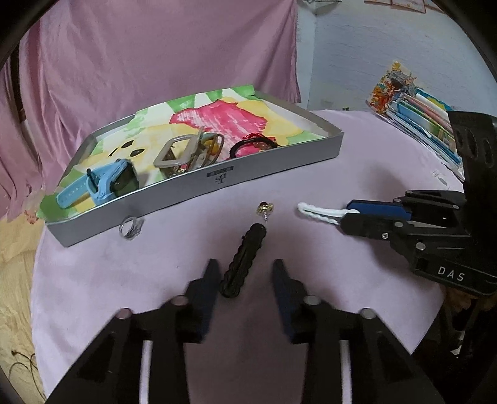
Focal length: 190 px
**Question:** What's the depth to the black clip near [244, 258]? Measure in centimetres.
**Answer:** Roughly 12.5 cm from the viewpoint.

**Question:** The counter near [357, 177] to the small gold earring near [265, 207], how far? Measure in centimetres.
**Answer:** I'd say 13.3 cm.

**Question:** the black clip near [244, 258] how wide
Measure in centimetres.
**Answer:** Around 1.4 cm, I'd say.

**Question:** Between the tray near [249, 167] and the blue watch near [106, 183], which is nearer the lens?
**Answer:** The blue watch, I think.

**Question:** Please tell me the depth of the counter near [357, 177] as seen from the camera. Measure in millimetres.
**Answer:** Roughly 199 mm from the viewpoint.

